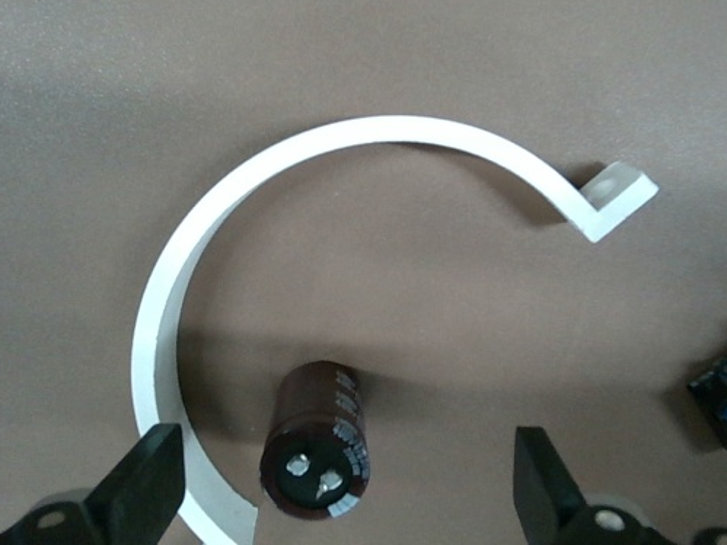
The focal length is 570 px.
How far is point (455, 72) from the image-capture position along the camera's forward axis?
0.177 meters

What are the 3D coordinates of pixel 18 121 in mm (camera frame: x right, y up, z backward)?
(-107, 47, -176)

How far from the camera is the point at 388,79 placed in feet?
0.579

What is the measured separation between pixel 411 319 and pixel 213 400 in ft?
0.241

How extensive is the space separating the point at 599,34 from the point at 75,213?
0.585 ft

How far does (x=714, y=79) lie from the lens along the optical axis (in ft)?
0.590

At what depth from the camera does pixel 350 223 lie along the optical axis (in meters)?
0.186

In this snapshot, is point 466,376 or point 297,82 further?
point 466,376

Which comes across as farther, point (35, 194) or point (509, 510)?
point (509, 510)

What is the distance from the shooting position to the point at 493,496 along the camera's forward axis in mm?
212

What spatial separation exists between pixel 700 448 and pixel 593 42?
0.507ft

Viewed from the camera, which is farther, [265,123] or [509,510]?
[509,510]

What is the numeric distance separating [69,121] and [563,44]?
15.8 centimetres

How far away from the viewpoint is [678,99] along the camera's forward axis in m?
0.181

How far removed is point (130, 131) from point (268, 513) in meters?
0.141

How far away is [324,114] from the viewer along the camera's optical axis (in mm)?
178

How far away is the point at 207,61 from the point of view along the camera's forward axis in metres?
0.174

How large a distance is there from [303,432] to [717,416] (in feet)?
0.466

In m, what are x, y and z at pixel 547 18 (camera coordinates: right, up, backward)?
(0.059, 0.081, -0.174)

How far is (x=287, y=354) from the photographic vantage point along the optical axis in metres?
0.195

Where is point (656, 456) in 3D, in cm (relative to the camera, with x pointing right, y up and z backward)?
(11.1, -7.0, -21.1)
